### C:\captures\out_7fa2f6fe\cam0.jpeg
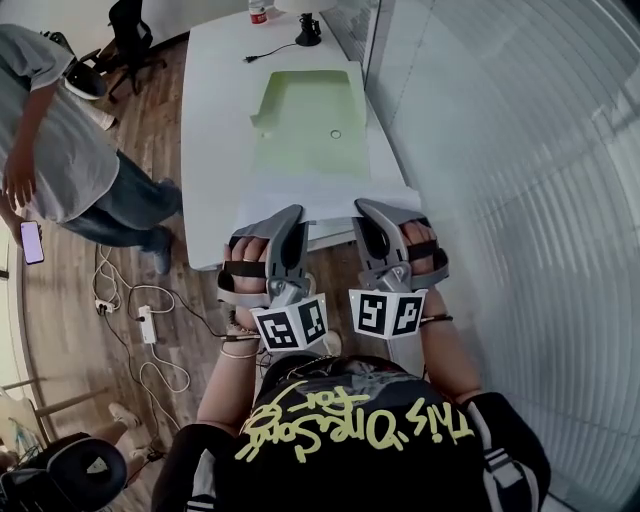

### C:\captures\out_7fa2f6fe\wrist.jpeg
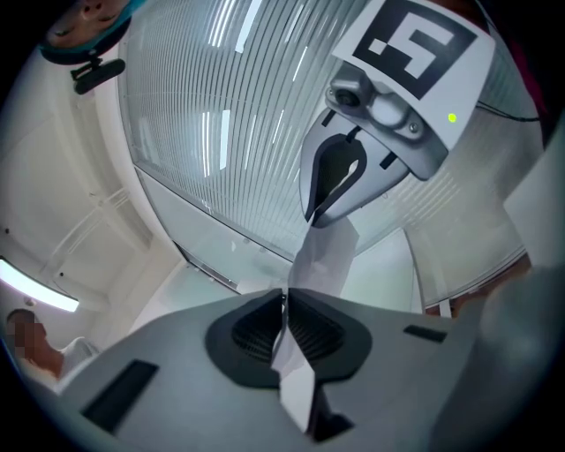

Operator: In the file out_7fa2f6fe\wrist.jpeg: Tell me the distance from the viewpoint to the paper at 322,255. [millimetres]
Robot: 153 mm
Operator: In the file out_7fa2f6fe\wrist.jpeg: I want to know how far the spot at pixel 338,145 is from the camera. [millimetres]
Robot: 98 mm
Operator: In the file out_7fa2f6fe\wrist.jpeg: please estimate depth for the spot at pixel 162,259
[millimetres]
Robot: 1637 mm
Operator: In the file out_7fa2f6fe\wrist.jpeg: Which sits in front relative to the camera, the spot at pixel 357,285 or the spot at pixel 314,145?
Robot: The spot at pixel 314,145
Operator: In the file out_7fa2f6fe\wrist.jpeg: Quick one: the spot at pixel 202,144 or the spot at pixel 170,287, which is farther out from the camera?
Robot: The spot at pixel 170,287
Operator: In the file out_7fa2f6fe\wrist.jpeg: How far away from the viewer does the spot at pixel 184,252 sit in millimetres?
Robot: 1540 mm
